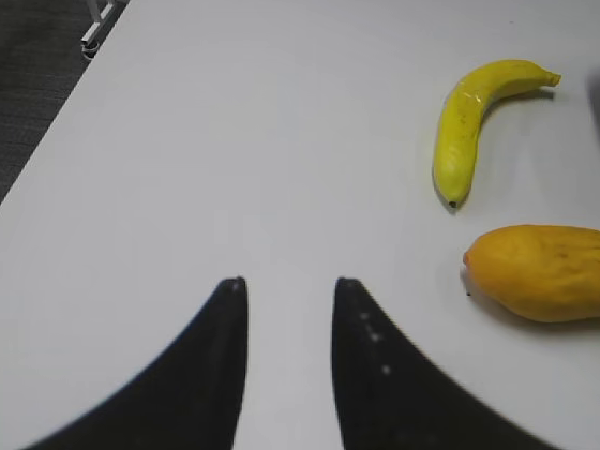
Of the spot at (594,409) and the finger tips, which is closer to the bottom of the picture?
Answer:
the spot at (594,409)
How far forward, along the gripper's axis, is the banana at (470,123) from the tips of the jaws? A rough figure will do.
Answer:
about 0.29 meters
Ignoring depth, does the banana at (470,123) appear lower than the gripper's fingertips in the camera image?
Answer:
no
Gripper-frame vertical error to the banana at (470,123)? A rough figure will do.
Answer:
0.03 meters down
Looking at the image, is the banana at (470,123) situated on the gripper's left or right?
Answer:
right
